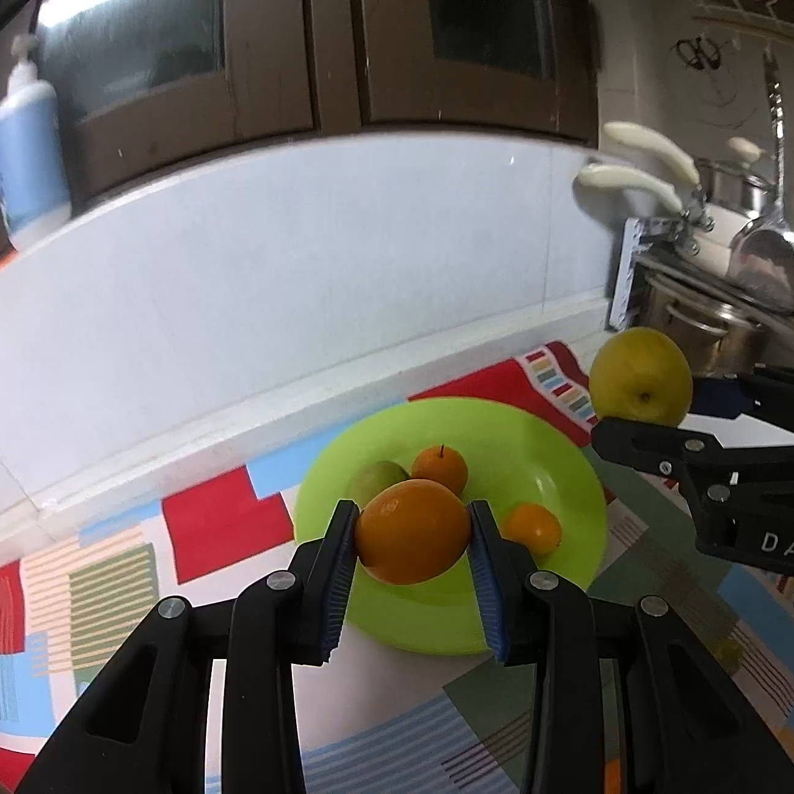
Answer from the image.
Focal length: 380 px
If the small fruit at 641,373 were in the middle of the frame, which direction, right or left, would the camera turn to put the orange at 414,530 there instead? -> left
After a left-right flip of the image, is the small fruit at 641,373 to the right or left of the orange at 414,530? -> left
